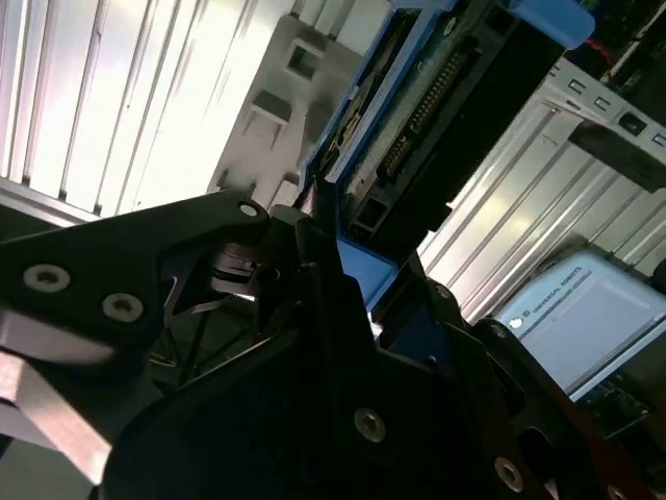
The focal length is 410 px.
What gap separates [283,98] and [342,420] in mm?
401

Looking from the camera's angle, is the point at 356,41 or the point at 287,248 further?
the point at 356,41

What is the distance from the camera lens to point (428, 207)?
120mm

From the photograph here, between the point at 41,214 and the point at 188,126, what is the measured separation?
219 mm

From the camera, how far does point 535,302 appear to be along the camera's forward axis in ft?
1.720

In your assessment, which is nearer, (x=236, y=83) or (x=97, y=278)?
(x=97, y=278)

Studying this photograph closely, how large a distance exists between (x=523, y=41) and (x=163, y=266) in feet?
0.319

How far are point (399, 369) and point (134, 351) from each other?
51 millimetres

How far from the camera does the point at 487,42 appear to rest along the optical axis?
0.329 feet

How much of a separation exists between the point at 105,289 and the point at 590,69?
308 millimetres

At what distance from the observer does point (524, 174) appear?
47.3cm

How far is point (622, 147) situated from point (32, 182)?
57.9 cm

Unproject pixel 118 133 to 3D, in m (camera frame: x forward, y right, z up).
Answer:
(0.441, -0.229, 0.123)

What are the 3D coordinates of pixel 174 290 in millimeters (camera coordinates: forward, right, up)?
(92, -35, -9)

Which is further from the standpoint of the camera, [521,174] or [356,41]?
[521,174]

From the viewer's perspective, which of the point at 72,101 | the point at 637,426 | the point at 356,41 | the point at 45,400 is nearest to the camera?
the point at 45,400

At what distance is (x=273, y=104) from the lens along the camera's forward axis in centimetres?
40.7

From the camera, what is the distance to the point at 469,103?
10.6cm

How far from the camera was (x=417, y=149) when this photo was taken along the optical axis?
115 mm

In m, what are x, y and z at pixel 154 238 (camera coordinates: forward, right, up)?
(0.083, -0.036, 0.002)

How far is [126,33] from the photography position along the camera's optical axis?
390mm

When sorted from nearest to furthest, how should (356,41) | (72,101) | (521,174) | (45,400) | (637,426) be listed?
1. (45,400)
2. (356,41)
3. (72,101)
4. (521,174)
5. (637,426)

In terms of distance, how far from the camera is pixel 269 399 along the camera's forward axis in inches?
2.69
